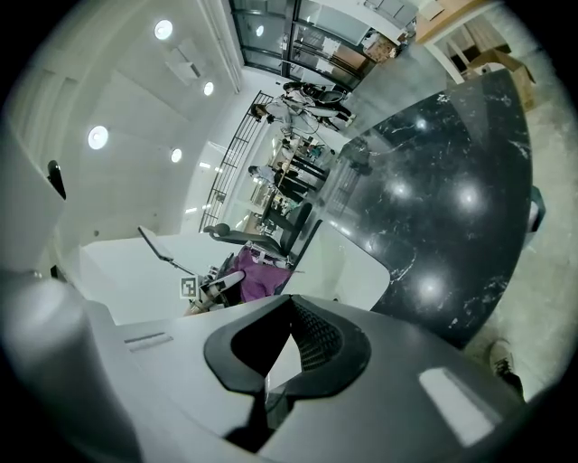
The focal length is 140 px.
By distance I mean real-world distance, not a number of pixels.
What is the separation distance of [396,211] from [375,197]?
0.058 metres

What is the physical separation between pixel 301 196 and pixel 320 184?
0.920 m

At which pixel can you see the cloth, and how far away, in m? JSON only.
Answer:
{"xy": [257, 272], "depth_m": 0.357}

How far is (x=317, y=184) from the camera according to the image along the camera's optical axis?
2.661m

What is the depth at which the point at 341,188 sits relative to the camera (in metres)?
0.341

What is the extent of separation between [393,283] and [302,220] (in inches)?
37.45

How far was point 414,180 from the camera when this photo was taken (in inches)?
5.17

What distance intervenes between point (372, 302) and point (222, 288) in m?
0.348

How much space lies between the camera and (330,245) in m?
0.301

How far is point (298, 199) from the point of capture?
3.386 meters

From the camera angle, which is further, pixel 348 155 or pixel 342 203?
pixel 348 155

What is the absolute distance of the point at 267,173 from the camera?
3035 millimetres

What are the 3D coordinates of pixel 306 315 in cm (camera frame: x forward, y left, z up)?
(7.9, -1.0, -5.5)

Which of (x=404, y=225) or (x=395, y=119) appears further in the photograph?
(x=395, y=119)

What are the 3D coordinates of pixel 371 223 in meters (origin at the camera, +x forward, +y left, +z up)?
(0.191, -0.123, 0.008)

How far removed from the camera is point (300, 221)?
1.055 meters

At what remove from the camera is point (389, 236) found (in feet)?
0.491

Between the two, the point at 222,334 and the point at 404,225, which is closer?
the point at 222,334
